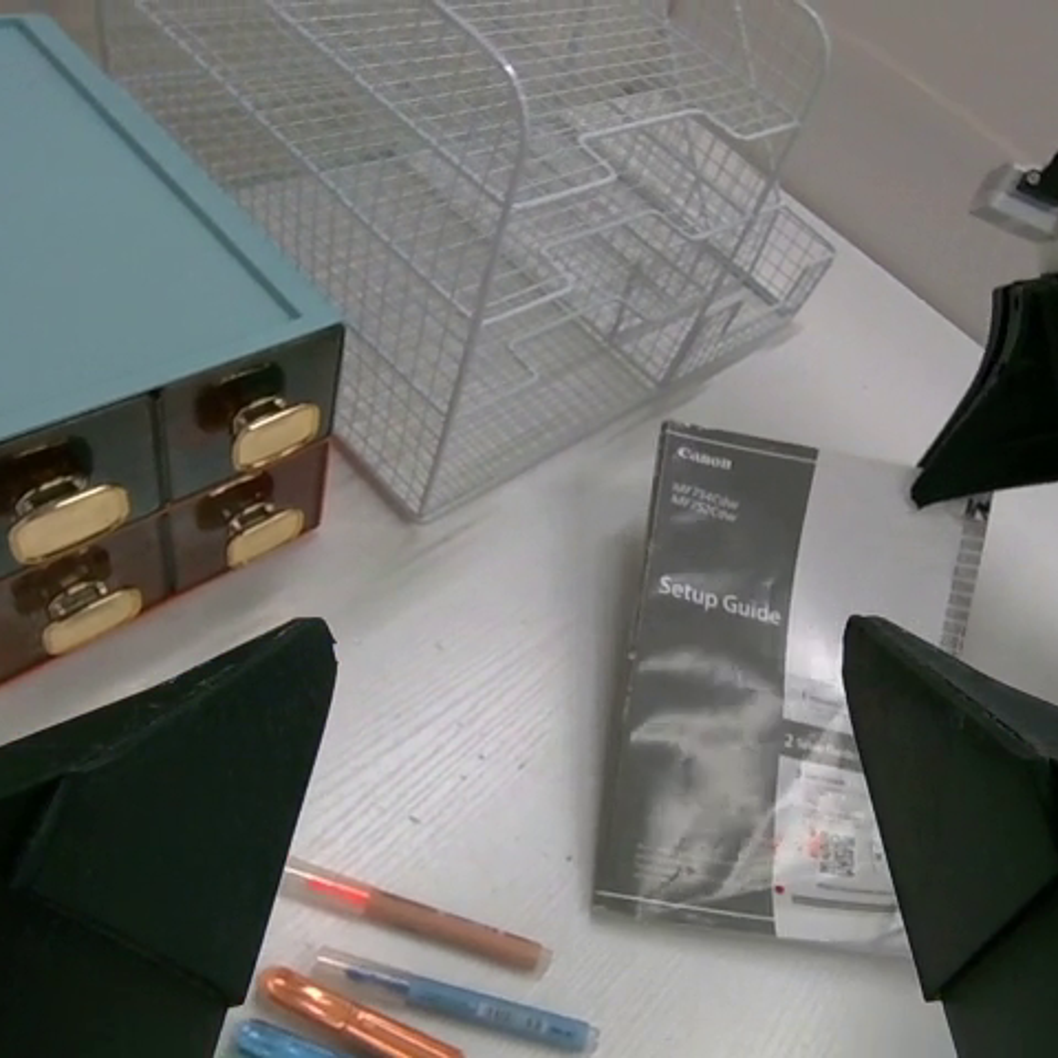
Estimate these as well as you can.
Please report the distance between the lens and the teal drawer box at (x=120, y=351). 11.9 inches.
Find the real distance, not the image one, between the teal drawer box at (x=120, y=351) and the brass handle at (x=62, y=512). 2.4 inches.
Is the brass handle at (x=62, y=512) more than 1.4 inches in width? No.
From this vantage point, how far off is the brass handle at (x=62, y=512)? 11.5 inches.
